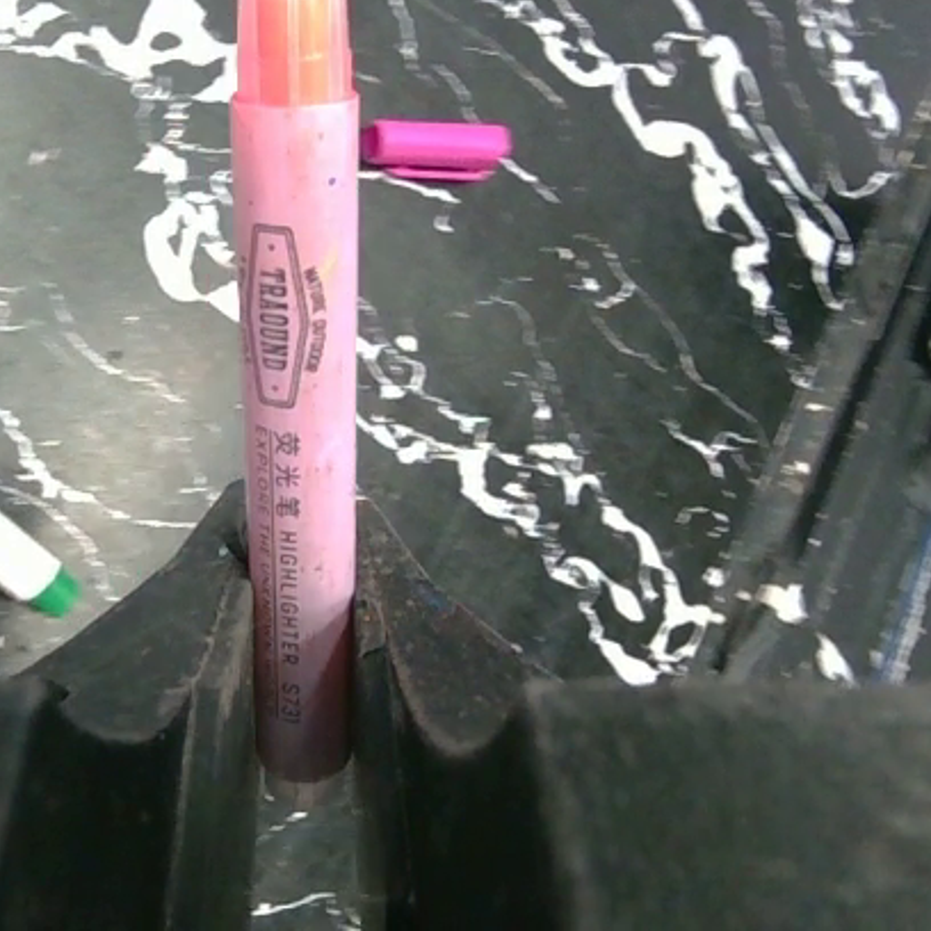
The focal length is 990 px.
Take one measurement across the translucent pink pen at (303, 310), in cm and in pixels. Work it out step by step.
Physical span ~ 1.0 cm
Edge pixels: (243, 310), (354, 310)
Span in pixels = 354 - 243 = 111 px
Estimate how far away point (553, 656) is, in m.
0.28
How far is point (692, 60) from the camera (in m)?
0.33
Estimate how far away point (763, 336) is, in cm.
34.2
